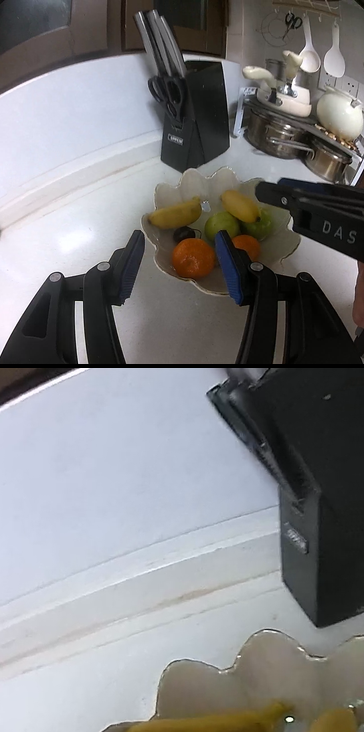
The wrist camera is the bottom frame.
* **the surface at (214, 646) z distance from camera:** 34.7 cm
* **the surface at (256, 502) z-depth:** 39.2 cm
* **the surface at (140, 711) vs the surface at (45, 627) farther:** The surface at (45, 627)
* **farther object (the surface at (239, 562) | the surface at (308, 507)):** The surface at (239, 562)
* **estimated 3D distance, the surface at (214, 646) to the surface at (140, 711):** 8.5 cm
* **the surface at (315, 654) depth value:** 29.9 cm
